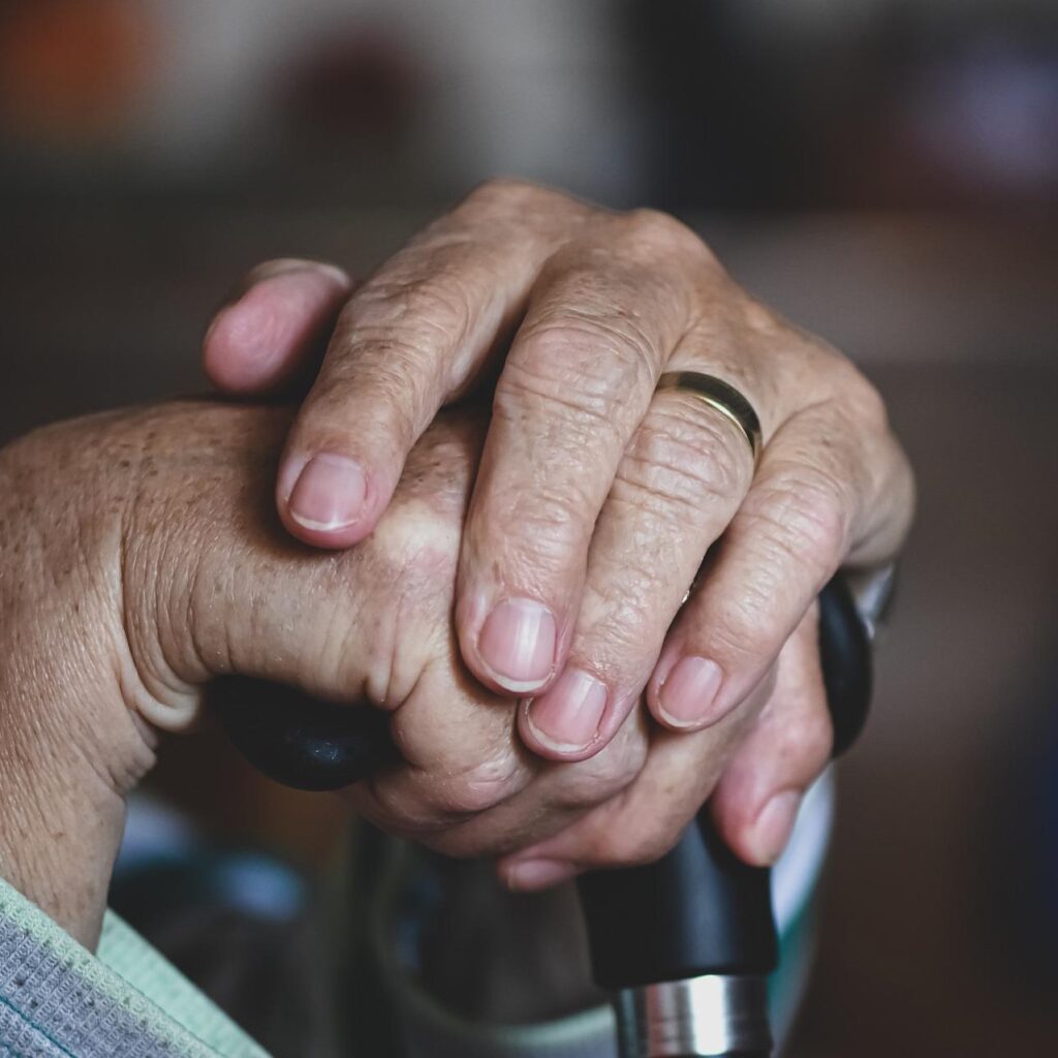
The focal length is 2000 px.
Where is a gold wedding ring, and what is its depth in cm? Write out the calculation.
Location: (718, 402)
Edge pixels: (665, 371), (759, 433)
Apparent size = √((759 - 665)² + (433 - 371)²) = 113 px
Actual size ≈ 1.7 cm
Distance from the camera = focal length × actual size / apparent size = 2000 × 1.7 / 113 = 30.1 cm
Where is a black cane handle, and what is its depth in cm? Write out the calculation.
Location: (706, 873)
Edge pixels: (629, 987), (865, 625)
Apparent size = √((865 - 629)² + (987 - 625)²) = 432 px
Actual size ≈ 6.7 cm
Distance from the camera = focal length × actual size / apparent size = 2000 × 6.7 / 432 = 31.0 cm
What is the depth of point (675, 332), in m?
0.313
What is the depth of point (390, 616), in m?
0.275
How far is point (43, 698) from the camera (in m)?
0.290
